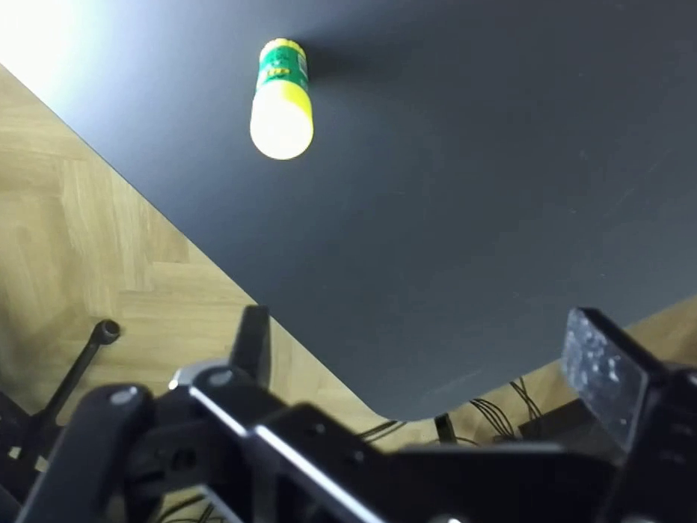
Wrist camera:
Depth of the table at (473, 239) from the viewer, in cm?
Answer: 46.0 centimetres
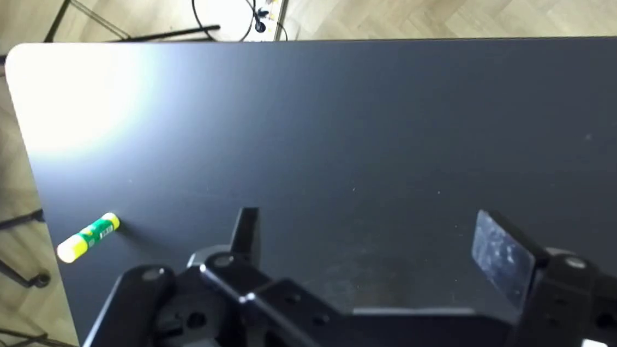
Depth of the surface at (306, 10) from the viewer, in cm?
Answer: 123.8 centimetres
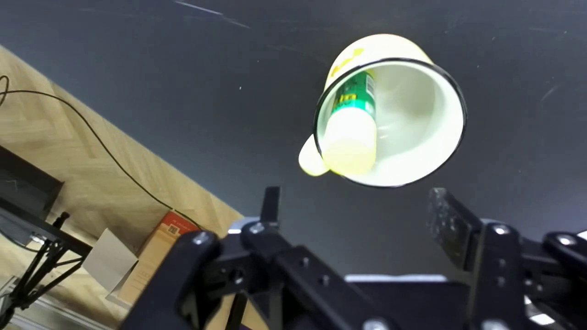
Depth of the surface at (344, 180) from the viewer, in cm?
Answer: 34.9 centimetres
